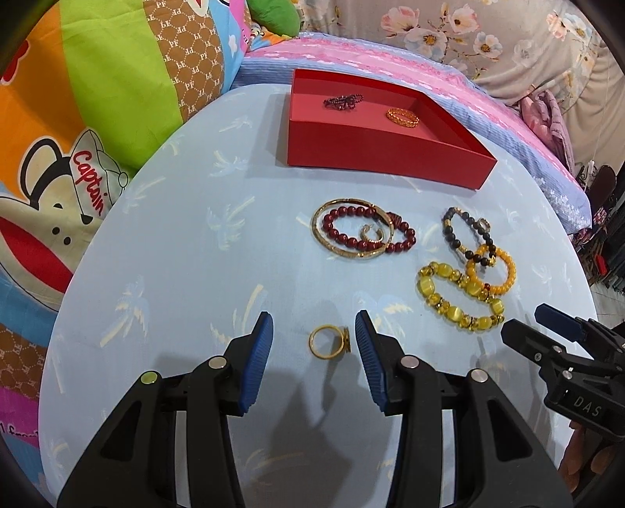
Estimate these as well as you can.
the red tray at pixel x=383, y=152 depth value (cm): 20.7
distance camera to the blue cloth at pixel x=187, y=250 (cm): 15.7
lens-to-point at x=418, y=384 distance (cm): 6.4
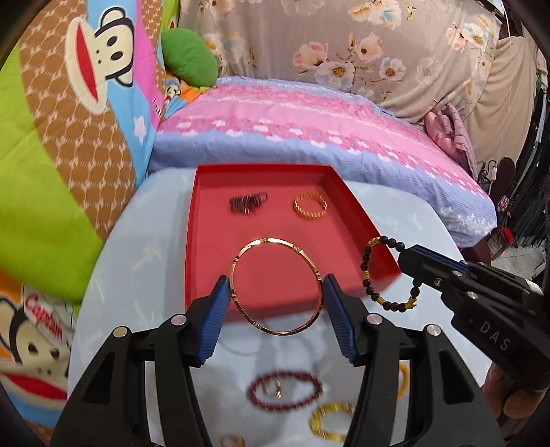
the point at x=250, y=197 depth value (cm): 32.6
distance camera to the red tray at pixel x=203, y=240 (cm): 27.7
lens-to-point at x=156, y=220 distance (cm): 28.8
